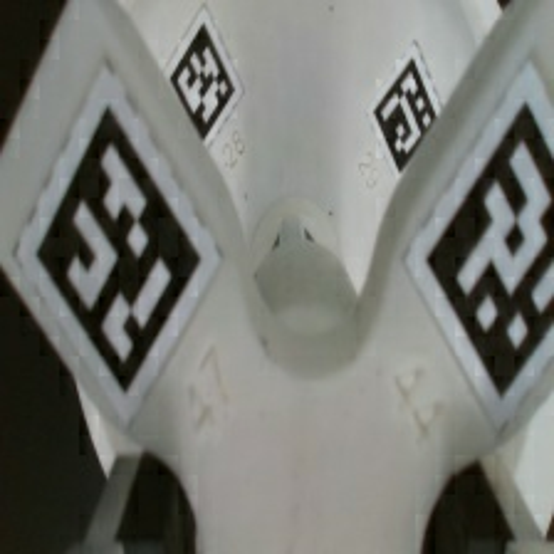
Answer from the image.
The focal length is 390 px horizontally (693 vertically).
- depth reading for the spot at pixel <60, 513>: 20.8 centimetres
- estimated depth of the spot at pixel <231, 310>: 6.4 centimetres
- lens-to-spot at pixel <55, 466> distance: 20.4 centimetres
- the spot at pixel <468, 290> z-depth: 6.2 centimetres
